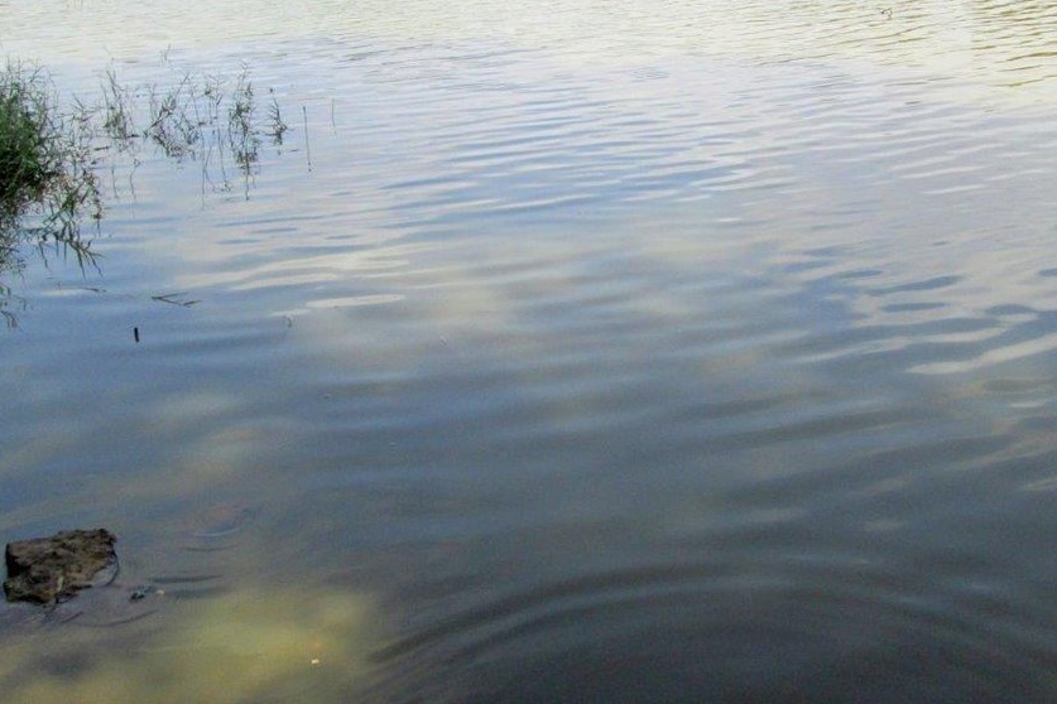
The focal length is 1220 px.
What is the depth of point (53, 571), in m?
3.670
